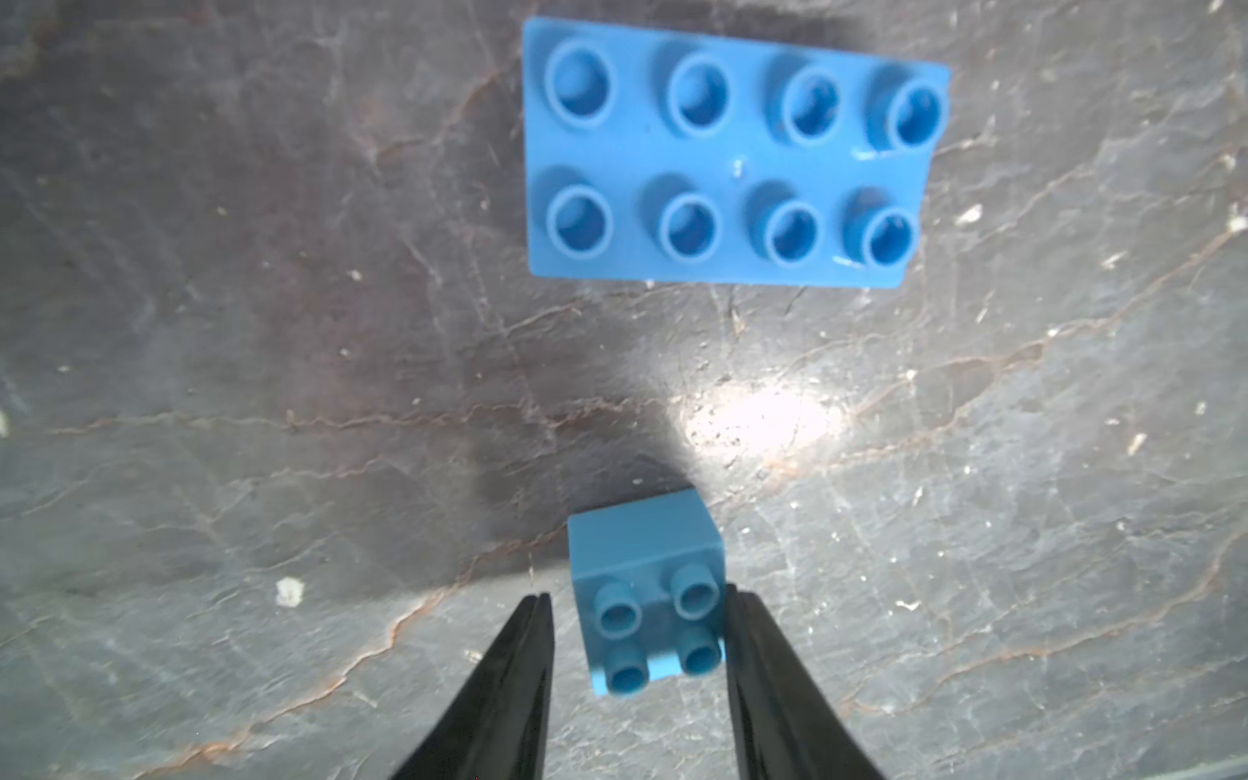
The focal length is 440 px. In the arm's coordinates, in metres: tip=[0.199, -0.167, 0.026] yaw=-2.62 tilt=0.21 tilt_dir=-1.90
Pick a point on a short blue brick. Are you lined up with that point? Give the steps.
Short blue brick: pixel (649, 593)
Where the gripper would land: (630, 627)
Gap right in the image ≈ 0.003 m
Gap up in the image ≈ 0.011 m
Image right, in the arm's axes = (cos(yaw), sin(yaw)) = (cos(-2.62), sin(-2.62)) = (-0.867, -0.498)
Image up, in the arm's axes = (-sin(yaw), cos(yaw)) = (0.498, -0.867)
Move = gap right · image right + gap up · image up = 0.003 · (-0.867, -0.498) + 0.011 · (0.498, -0.867) = (0.003, -0.011) m
Goal = tip + move = (0.199, -0.167) + (0.003, -0.011) = (0.202, -0.178) m
Length of the move = √(0.003² + (-0.011)²) = 0.011 m
Lined up (within 0.02 m)? 0.011 < 0.02, so yes
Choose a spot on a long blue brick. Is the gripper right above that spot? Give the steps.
Long blue brick: pixel (730, 155)
Where the gripper would land: (630, 627)
Gap right in the image ≈ 0.014 m
Gap up in the image ≈ 0.087 m
Image right, in the arm's axes = (cos(yaw), sin(yaw)) = (cos(-2.62), sin(-2.62)) = (-0.867, -0.498)
Image up, in the arm's axes = (-sin(yaw), cos(yaw)) = (0.498, -0.867)
Move = gap right · image right + gap up · image up = 0.014 · (-0.867, -0.498) + 0.087 · (0.498, -0.867) = (0.031, -0.082) m
Goal = tip + move = (0.199, -0.167) + (0.031, -0.082) = (0.230, -0.249) m
Length of the move = √(0.031² + (-0.082)²) = 0.088 m
Lined up (within 0.02 m)? 0.088 ≥ 0.02, so no
